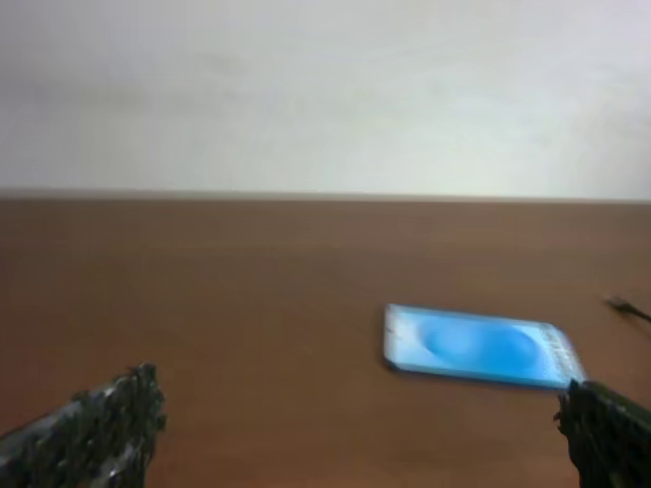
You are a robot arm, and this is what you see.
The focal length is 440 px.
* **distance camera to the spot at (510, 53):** 0.568 m
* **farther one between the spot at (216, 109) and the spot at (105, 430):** the spot at (216, 109)
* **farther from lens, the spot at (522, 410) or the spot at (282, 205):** the spot at (282, 205)
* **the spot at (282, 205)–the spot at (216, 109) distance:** 0.147 m
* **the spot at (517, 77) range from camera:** 0.583 m
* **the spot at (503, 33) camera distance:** 0.555 m
